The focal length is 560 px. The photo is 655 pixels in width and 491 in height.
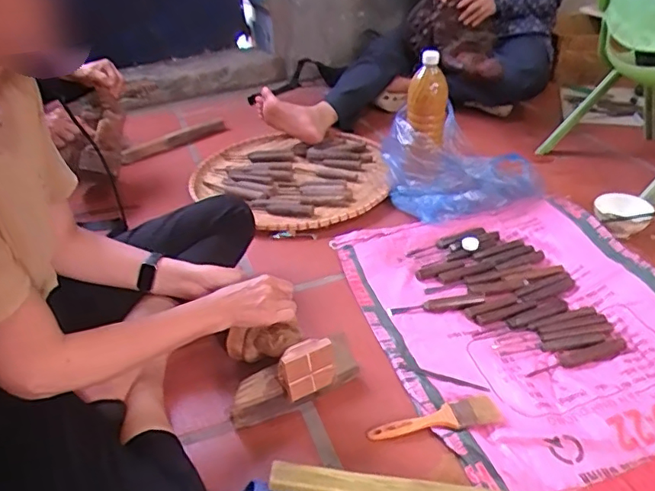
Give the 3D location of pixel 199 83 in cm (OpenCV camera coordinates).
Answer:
(-38.2, -48.3, 166.0)

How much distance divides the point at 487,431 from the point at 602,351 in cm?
25.0

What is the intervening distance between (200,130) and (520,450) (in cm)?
110.1

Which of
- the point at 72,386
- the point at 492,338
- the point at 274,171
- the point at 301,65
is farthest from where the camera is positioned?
the point at 301,65

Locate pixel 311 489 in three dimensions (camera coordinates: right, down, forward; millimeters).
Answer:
(-19, 282, 645)

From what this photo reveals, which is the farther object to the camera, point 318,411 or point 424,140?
point 424,140

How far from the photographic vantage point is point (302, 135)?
1.460 m

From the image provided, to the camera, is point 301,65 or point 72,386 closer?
point 72,386

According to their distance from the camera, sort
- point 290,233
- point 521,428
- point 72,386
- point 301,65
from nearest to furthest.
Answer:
1. point 72,386
2. point 521,428
3. point 290,233
4. point 301,65

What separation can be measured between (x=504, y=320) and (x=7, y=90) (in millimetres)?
774

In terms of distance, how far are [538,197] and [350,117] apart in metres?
0.632

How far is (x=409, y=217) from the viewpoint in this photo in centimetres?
118.7

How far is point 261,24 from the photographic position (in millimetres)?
1715

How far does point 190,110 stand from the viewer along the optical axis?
1603mm

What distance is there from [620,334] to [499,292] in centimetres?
19.7

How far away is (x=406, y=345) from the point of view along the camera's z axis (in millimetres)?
899

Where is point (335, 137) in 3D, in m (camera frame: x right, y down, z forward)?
(0.020, -0.287, 1.479)

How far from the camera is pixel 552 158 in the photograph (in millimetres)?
1392

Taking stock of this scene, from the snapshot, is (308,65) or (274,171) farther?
(308,65)

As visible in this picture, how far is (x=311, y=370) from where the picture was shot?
2.430 ft

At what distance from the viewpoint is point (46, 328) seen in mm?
591

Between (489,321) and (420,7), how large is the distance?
95.9cm

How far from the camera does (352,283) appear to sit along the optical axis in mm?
1016
